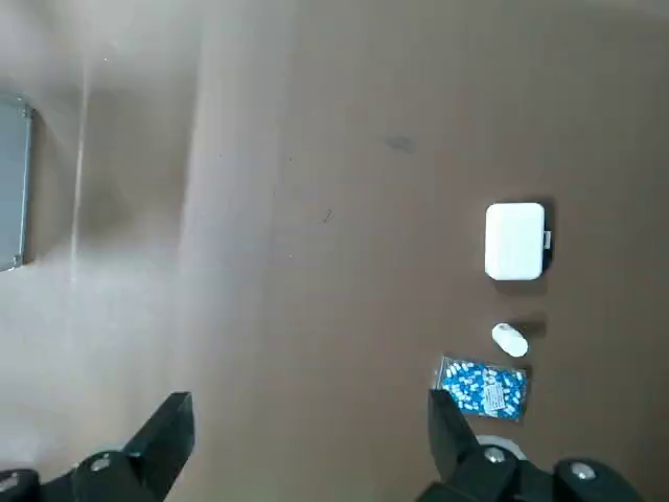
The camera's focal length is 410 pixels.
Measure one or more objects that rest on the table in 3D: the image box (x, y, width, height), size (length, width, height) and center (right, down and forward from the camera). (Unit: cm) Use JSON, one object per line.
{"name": "white round object", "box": [491, 323, 38, 35], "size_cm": [3.2, 3.2, 5.6], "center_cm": [25.2, 12.8, 58.5]}

